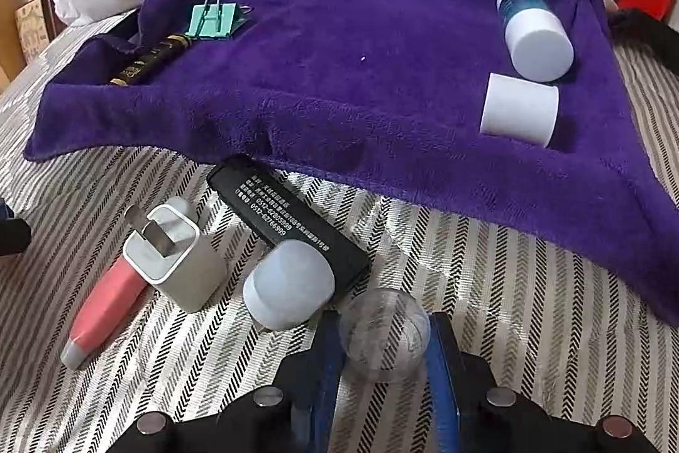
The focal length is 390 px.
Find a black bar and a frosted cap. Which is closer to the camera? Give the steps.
Black bar: at (288, 218), depth ≈ 13.9 cm
Frosted cap: at (286, 288), depth ≈ 11.0 cm
Compare the depths: 11.0 < 13.9
Closer: frosted cap
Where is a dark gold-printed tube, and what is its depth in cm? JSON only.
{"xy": [149, 58], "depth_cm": 21.0}
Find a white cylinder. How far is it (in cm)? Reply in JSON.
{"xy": [517, 107], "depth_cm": 14.5}
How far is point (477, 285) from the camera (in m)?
0.13
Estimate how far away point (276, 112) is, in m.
0.14
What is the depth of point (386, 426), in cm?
10.9
